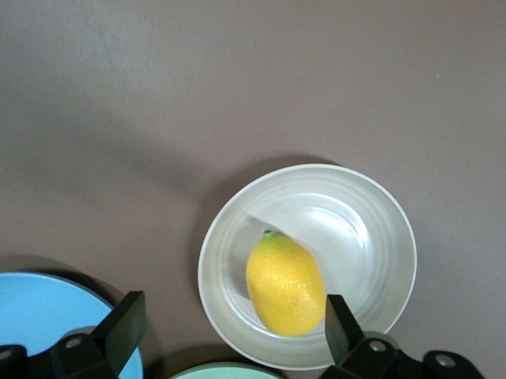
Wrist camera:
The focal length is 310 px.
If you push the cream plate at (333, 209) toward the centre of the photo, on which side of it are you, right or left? Right
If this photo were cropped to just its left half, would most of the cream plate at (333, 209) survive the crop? No
